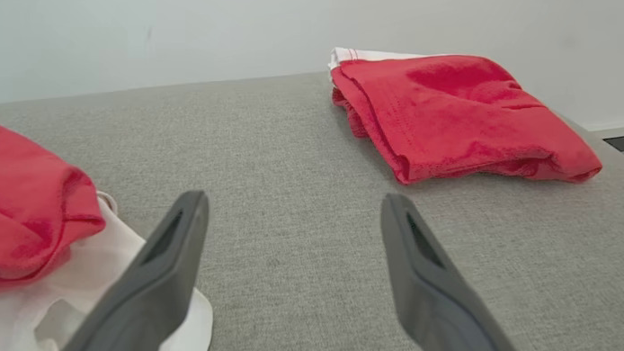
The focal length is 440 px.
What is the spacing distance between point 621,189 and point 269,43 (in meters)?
0.530

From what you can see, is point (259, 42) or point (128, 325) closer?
point (128, 325)

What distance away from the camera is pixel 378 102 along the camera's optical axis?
11.43 inches

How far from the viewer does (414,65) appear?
324mm

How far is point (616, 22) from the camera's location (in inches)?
30.62

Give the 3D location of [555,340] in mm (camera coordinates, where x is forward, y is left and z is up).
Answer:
(204, -108, -73)

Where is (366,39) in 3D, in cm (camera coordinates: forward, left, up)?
(71.6, -8.8, 22.3)

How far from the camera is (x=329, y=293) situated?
21.7 cm

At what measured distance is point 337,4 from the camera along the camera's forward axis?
675 millimetres

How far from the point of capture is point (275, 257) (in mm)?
233

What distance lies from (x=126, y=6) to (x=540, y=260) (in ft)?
2.054

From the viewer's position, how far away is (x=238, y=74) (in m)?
0.715

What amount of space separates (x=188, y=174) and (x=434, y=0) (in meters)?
0.568

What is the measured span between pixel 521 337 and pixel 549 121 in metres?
0.151

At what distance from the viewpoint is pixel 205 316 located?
20.3 centimetres

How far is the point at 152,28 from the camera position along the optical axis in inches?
25.61

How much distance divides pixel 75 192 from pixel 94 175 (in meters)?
0.131

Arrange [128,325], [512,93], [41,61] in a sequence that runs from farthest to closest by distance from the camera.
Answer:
[41,61] → [512,93] → [128,325]

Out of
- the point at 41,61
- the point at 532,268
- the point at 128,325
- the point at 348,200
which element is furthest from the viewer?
the point at 41,61

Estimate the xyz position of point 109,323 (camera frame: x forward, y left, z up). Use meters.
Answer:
(0.071, 0.033, -0.024)

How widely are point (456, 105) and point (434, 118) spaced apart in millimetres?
19

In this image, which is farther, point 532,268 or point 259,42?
point 259,42

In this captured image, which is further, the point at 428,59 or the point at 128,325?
the point at 428,59
